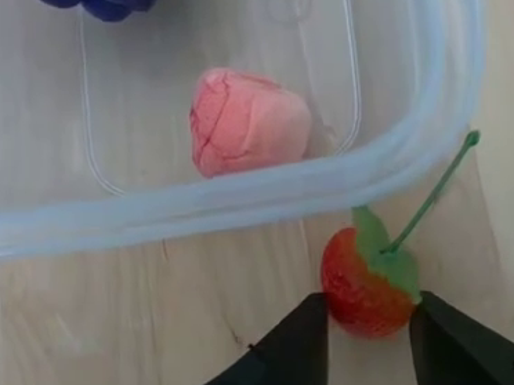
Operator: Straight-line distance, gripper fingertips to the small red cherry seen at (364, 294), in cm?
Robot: 0.9
